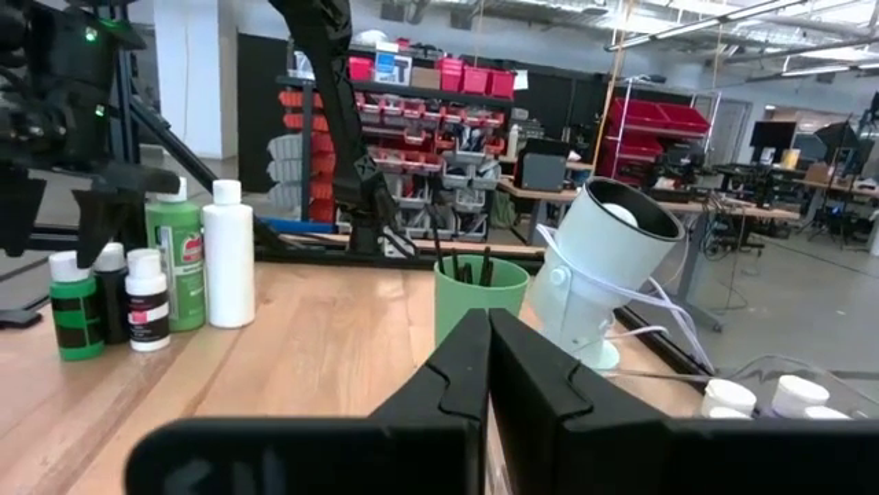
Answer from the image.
Going from the top of the image toward the bottom, which do you get to later: the tiny bottle @ 144,281 or the white cap @ 801,393? the white cap
If the image centre were the origin and the x-axis pointed right, would the green bottle @ 72,288's x value be negative or positive? negative
Moving the white cap @ 801,393 only sideways to close the gap with the green bottle @ 72,288, does it go right or left? left
From the camera's view, does putting your hand on the left side of the white cap @ 801,393 and pushing move the white cap @ 801,393 toward the white bottle @ 227,215? no
